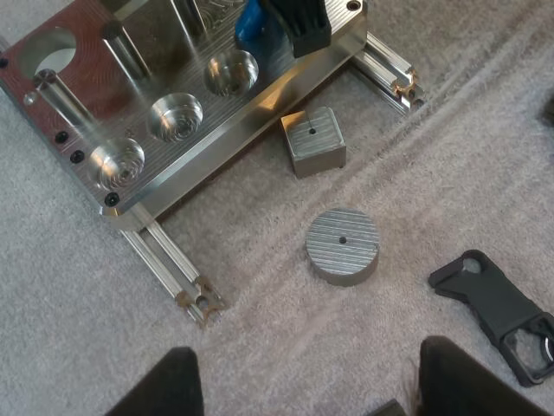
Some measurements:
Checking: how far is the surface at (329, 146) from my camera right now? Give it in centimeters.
Estimated at 38.4 cm.

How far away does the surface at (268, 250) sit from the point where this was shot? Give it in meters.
Roughly 0.391 m from the viewpoint.

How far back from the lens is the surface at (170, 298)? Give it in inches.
Roughly 15.2 in.

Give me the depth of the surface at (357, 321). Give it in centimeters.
It's roughly 36.3 cm from the lens.

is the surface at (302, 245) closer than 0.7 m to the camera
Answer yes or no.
Yes.

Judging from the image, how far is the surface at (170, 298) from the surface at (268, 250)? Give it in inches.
Somewhere around 3.1 in.

